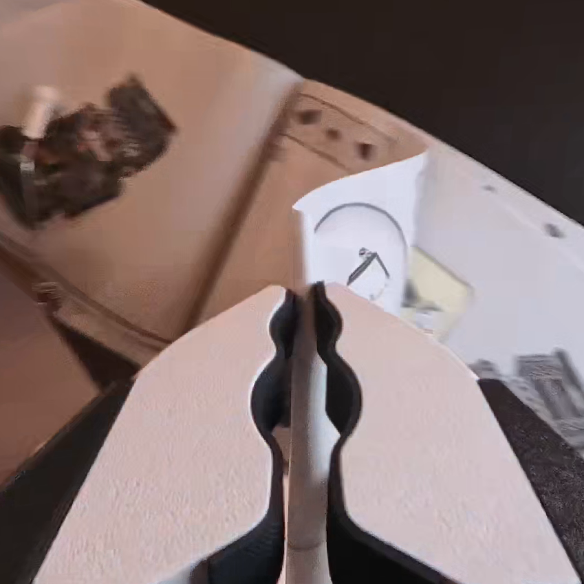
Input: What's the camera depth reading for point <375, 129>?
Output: 21.1 cm
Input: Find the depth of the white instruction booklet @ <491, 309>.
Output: 19.8 cm
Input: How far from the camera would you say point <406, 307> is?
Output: 19.8 cm
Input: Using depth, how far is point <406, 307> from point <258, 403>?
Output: 11.5 cm
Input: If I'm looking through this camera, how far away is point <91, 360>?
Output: 46.2 cm
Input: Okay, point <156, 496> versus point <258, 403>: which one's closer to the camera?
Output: Point <156, 496>
